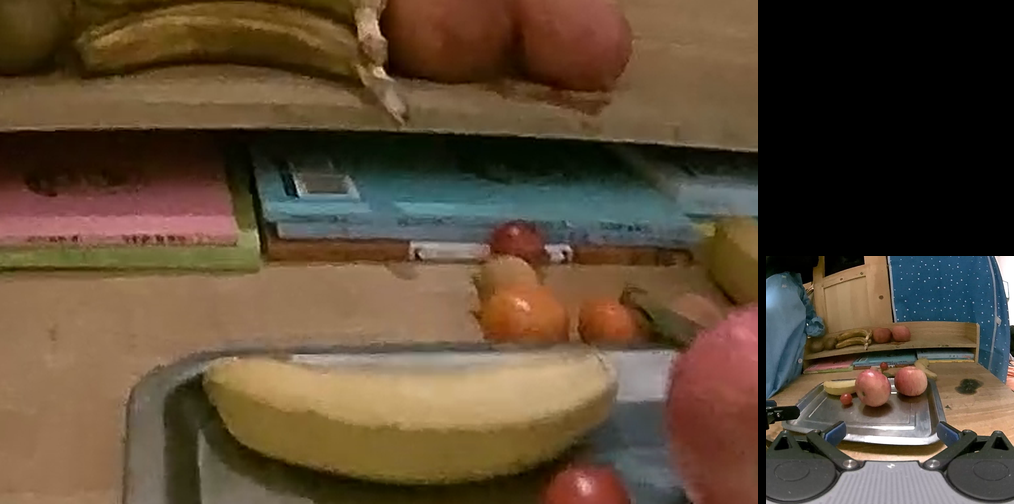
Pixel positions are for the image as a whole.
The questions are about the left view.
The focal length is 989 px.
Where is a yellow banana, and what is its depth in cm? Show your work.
Location: (414, 410)
Edge pixels: (220, 423), (608, 414)
Size in the image = sqrt((608 - 220)**2 + (423 - 414)**2) = 388 px
Actual size ~ 11.6 cm
Distance = focal length * actual size / size in the image = 989 * 11.6 / 388 = 29.6 cm
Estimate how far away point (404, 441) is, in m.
0.271
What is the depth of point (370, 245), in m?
0.435
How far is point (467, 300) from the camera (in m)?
0.410
